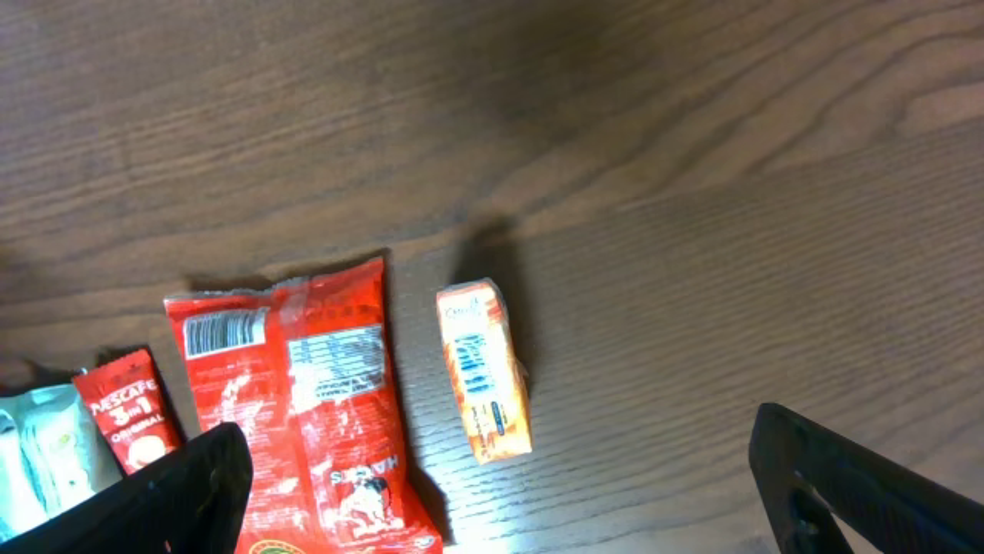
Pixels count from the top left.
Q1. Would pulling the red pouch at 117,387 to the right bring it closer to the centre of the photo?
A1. yes

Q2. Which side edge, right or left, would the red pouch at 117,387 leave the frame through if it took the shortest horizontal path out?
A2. left

